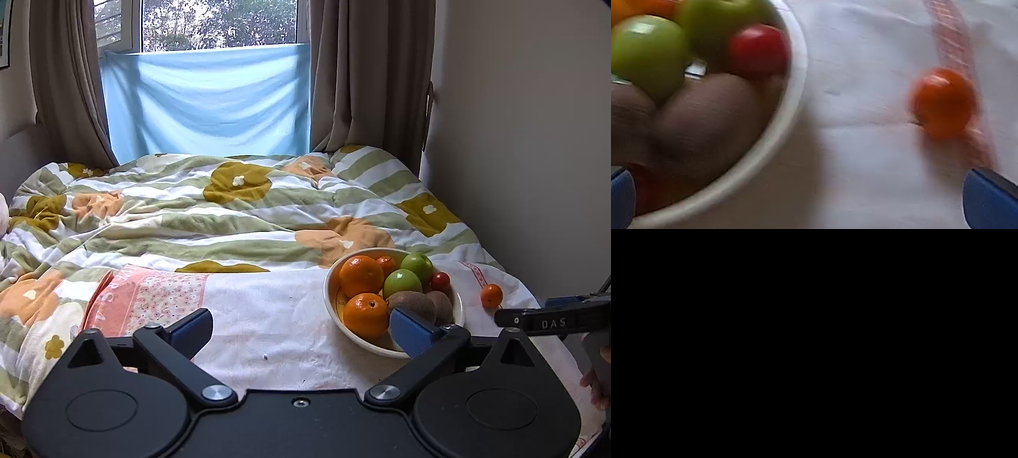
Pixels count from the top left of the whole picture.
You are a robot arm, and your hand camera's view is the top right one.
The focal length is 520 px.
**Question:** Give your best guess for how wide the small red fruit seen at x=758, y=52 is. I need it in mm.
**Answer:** 34 millimetres

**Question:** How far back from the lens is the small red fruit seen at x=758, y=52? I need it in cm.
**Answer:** 28.1 centimetres

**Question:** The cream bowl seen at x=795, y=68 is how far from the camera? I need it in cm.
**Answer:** 28.3 centimetres

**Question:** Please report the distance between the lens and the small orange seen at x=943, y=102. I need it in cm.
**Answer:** 26.9 centimetres

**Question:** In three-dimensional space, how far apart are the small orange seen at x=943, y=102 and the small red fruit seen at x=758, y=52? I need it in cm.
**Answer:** 10.4 centimetres

